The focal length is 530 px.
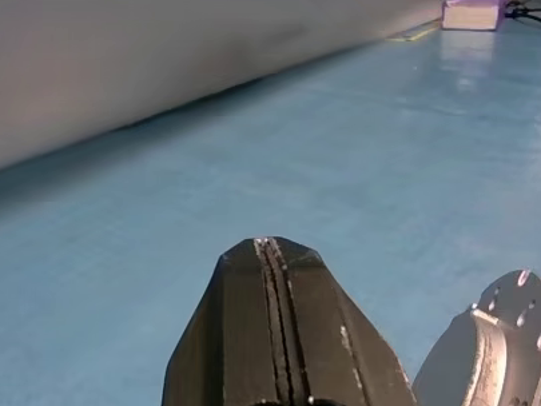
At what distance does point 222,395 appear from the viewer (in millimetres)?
62

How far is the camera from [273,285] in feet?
0.260

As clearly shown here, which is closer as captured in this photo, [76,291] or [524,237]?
[76,291]

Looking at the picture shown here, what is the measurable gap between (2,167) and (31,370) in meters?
0.332

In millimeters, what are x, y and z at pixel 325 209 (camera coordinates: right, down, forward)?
(42, 5, 426)

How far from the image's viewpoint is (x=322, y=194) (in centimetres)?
44.5

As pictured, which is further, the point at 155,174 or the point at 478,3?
the point at 478,3

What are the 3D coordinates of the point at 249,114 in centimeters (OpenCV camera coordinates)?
(-2.6, -10.3, 61.0)

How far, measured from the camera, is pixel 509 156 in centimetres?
49.5

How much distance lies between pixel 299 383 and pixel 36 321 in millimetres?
301

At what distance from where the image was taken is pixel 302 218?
416 mm

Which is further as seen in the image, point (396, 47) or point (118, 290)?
point (396, 47)

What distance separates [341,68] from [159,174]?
377 millimetres

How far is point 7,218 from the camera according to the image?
425 mm

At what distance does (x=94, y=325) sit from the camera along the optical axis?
0.319 metres

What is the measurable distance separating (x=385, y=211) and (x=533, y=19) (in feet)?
2.352

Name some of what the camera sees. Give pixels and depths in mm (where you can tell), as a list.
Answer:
- tissue box (477, 0): 903 mm
- lid (494, 381)

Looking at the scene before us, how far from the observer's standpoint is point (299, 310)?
7.4 cm
